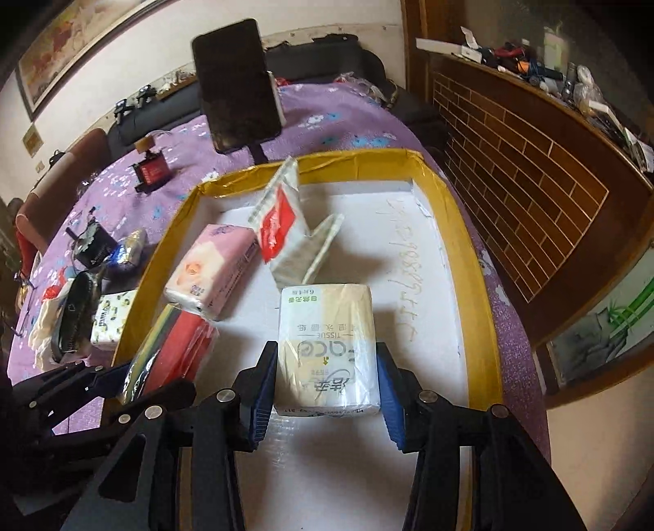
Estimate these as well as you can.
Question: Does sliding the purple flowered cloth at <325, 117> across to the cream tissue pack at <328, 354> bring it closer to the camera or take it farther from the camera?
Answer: Closer.

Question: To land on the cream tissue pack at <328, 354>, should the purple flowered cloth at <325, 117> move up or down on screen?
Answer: Down.

